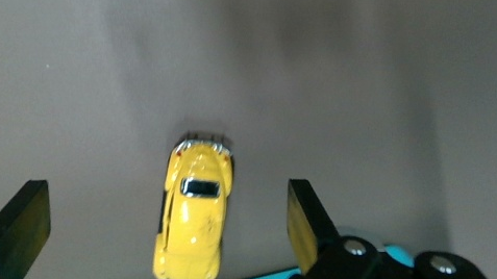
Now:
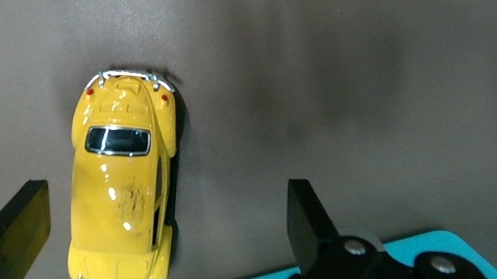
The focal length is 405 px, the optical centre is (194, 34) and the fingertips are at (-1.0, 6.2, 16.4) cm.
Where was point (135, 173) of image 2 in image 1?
[211, 209]
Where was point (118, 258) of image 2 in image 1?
[191, 260]
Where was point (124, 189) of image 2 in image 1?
[204, 218]
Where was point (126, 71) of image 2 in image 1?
[200, 136]
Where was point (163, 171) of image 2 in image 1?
[223, 206]
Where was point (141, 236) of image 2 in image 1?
[211, 247]
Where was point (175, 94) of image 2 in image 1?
[231, 156]
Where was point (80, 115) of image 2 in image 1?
[176, 167]
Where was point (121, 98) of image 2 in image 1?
[199, 159]
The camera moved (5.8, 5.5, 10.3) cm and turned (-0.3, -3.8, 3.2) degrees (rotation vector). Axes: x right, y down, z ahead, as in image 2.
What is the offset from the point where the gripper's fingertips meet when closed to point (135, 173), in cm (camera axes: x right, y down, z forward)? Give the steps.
Same point in image 1: (211, 209)
Lens distortion: small
With the camera's turn undone = (211, 209) rotated by (0.3, 3.8, -3.2) degrees = (248, 206)
Disparity in x = 248 - 135 = 113 px
Pixels from centre = 248 - 194 = 54 px
Depth = (focal length * move right - pixels from centre * move ahead) / disparity = (405 * 5.8 - 54 * 10.3) / 113 = (2349 - 556.2) / 113 = 1792.8 / 113 = 15.9 cm
Right of the camera = (x - centre x) * depth / focal length = (135 - 194) * 15.9 / 405 = -2.3 cm
Down from the camera = (y - centre y) * depth / focal length = (173 - 34) * 15.9 / 405 = 5.5 cm
From the fingertips = (right, down, depth) - fingertips = (-2.3, 5.5, 15.9) - (-1.0, 6.2, 16.4) = (-1.3, -0.7, -0.5) cm
Would closing now pinch that exact spot? yes
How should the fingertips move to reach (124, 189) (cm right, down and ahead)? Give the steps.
Same point in image 1: (204, 218)
Lens distortion: small
With the camera's turn undone = (204, 218) rotated by (0.3, 3.8, -3.2) degrees = (241, 215)
Disparity in x = 241 - 124 = 117 px
Pixels from centre = 241 - 194 = 47 px
Depth = (focal length * move right - pixels from centre * move ahead) / disparity = (405 * 5.8 - 47 * 10.3) / 117 = (2349 - 484.1) / 117 = 1864.9 / 117 = 15.9 cm
Right of the camera = (x - centre x) * depth / focal length = (124 - 194) * 15.9 / 405 = -2.7 cm
Down from the camera = (y - centre y) * depth / focal length = (189 - 34) * 15.9 / 405 = 6.1 cm
From the fingertips = (right, down, depth) - fingertips = (-2.7, 6.1, 15.9) - (-1.0, 6.2, 16.4) = (-1.7, -0.1, -0.5) cm
Would closing now pinch that exact spot? yes
